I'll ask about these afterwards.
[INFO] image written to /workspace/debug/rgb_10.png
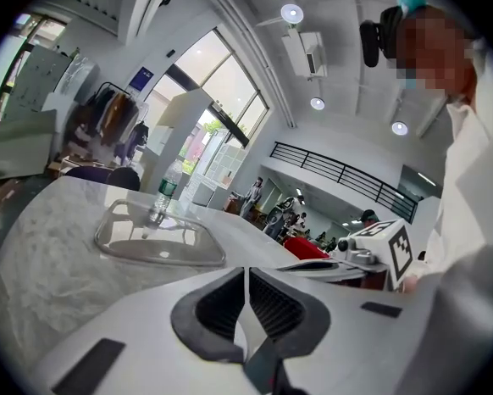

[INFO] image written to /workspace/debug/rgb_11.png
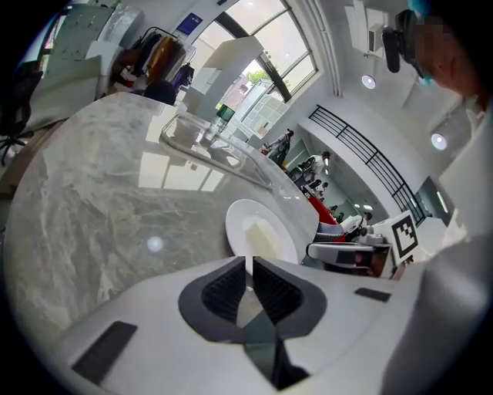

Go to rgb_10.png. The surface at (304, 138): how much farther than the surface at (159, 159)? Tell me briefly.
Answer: 347.1cm behind.
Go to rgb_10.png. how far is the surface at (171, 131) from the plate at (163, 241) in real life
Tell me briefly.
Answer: Just about 172.1cm.
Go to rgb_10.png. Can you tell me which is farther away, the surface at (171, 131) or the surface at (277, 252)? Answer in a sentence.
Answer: The surface at (171, 131) is deeper.
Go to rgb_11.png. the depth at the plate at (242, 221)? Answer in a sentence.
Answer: The camera is 17.8cm from the plate at (242, 221).
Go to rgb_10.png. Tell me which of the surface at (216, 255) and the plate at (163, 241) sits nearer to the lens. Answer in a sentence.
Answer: The plate at (163, 241) is closer to the camera.
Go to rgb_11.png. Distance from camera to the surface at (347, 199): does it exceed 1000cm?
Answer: Nope.
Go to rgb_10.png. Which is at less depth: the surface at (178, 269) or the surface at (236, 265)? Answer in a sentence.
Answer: The surface at (178, 269) is in front.
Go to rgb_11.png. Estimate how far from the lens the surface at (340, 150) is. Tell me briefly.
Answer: Somewhere near 333.3cm.
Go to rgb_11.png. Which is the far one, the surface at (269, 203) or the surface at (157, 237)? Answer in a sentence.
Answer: I'd go with the surface at (269, 203).
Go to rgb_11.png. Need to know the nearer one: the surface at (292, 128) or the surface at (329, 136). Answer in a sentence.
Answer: That's the surface at (329, 136).
